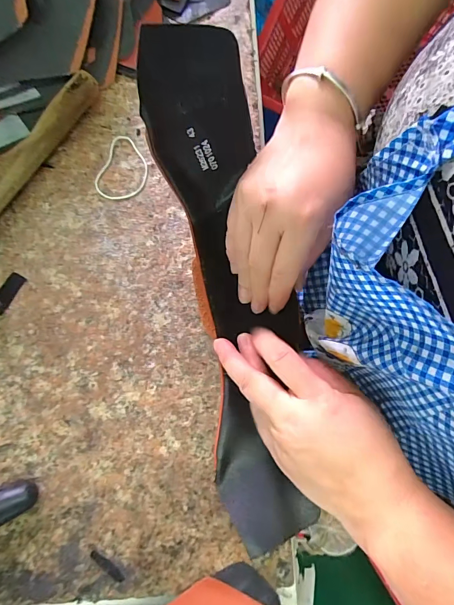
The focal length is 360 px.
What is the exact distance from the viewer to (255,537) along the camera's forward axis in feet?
0.802

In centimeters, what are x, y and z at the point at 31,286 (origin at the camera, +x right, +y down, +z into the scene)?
(-16.4, -1.3, 29.9)

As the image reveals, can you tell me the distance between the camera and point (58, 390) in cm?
28.7

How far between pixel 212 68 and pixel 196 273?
0.144m

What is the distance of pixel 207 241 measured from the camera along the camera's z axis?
28.1 cm

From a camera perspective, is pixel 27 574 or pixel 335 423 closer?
pixel 335 423

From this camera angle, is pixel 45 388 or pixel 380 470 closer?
pixel 380 470

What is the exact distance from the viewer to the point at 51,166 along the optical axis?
0.315 metres

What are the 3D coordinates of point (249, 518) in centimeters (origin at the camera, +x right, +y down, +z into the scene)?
(1.5, 14.9, 25.0)

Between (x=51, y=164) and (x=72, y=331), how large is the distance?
152 millimetres

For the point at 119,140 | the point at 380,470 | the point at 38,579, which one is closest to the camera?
the point at 380,470

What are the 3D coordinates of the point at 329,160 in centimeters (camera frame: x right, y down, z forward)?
(6.4, -8.9, 21.8)

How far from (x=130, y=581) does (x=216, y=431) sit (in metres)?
0.121

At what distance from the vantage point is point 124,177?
12.39 inches

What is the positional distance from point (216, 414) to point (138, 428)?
0.062m

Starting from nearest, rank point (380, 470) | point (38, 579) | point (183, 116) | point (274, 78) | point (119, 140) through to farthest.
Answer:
point (380, 470) < point (183, 116) < point (38, 579) < point (119, 140) < point (274, 78)

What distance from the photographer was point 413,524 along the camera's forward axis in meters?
0.201

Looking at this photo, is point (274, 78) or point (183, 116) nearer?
point (183, 116)

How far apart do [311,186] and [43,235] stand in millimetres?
229

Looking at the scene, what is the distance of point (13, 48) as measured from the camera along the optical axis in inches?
10.94

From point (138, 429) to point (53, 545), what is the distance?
101 mm

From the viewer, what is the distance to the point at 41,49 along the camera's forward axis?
0.287m

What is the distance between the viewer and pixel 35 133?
29.7 cm
